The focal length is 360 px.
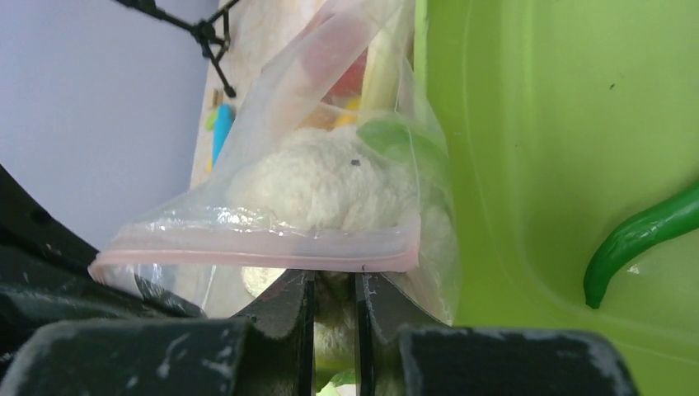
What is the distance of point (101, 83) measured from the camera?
0.650m

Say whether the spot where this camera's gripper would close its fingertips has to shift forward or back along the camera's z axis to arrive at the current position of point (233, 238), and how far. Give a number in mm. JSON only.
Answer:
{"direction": "back", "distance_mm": 24}

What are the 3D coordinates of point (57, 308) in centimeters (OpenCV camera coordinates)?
(-11.1, 4.1, 13.4)

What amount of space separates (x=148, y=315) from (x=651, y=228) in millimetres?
232

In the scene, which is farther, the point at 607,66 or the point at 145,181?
the point at 145,181

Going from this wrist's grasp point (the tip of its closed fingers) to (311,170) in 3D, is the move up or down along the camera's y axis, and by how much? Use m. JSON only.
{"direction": "up", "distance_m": 0.031}

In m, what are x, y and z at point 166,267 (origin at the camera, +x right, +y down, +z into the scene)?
(-0.076, 0.028, 0.147)

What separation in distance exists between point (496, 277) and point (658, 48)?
0.156m

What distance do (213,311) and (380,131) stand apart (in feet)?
0.341

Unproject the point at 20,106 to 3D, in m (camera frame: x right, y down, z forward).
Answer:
(-0.538, -0.153, 0.575)

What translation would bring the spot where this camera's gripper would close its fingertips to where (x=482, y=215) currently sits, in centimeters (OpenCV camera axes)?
(8.7, -1.1, 7.3)

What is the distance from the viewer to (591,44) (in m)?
0.220

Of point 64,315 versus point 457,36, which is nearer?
point 64,315

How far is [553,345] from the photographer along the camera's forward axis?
33mm

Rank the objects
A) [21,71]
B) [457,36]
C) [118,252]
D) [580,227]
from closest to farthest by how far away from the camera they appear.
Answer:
[118,252]
[580,227]
[457,36]
[21,71]

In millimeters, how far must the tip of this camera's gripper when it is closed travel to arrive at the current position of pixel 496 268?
118

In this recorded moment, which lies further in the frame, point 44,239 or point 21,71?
point 21,71

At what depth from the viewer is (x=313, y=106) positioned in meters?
0.166

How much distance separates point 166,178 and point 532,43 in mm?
700

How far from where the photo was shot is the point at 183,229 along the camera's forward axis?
13.0 centimetres

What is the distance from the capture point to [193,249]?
124 millimetres

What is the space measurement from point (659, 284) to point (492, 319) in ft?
0.277

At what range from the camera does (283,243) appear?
0.120 meters

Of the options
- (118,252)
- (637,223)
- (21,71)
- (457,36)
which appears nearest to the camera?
(118,252)

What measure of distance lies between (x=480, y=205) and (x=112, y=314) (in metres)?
0.199

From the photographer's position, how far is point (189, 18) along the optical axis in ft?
2.478

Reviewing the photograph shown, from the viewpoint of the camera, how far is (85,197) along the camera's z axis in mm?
636
